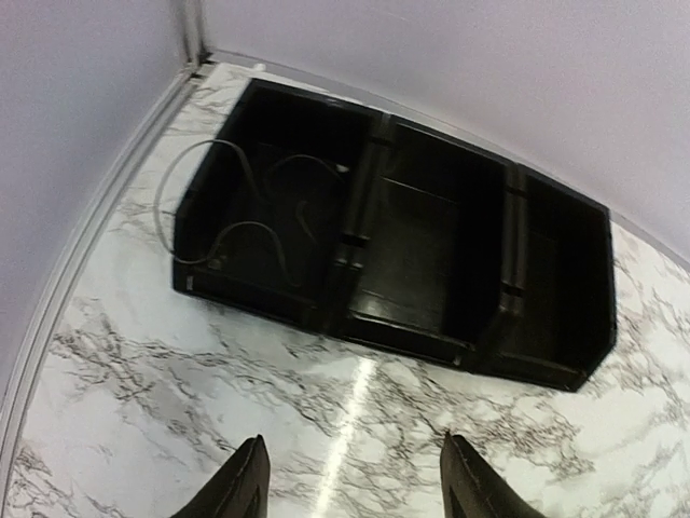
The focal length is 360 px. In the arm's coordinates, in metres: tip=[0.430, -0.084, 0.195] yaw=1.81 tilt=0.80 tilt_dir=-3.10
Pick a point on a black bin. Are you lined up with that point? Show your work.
Black bin: pixel (410, 329)
Where the gripper would land, going straight down: (308, 416)
Error right in the image ≈ 0.069 m
Error up in the image ≈ 0.063 m
Image right, in the arm's axes = (cos(yaw), sin(yaw)) = (cos(1.81), sin(1.81)) = (-0.237, 0.972)
Image up, in the arm's axes = (-sin(yaw), cos(yaw)) = (-0.972, -0.237)
Move = error right × image right + error up × image up = 0.069 × (-0.237, 0.972) + 0.063 × (-0.972, -0.237) = (-0.078, 0.052) m
Goal = tip + move = (0.430, -0.084) + (-0.078, 0.052) = (0.352, -0.032) m
Distance to move = √((-0.078)² + 0.052²) = 0.094 m
Lined up (within 0.02 m)? 0.094 ≥ 0.02, so no
